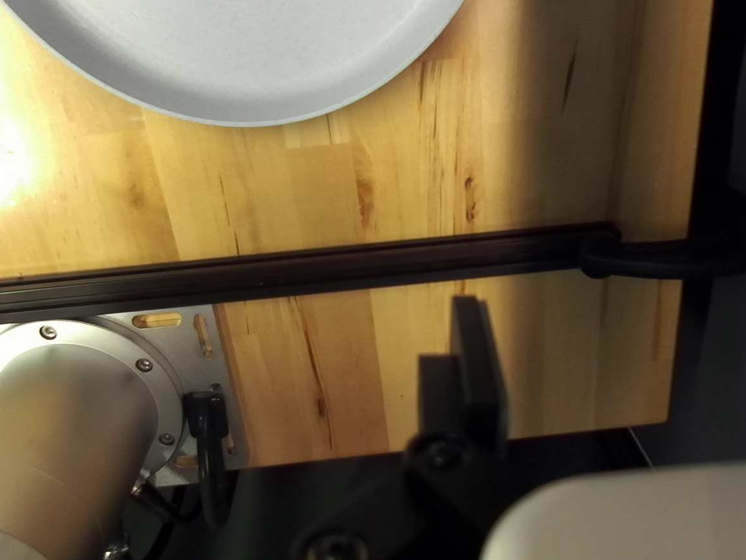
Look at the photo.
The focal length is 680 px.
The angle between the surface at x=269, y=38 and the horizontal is 1 deg.
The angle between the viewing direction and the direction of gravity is 23 deg.
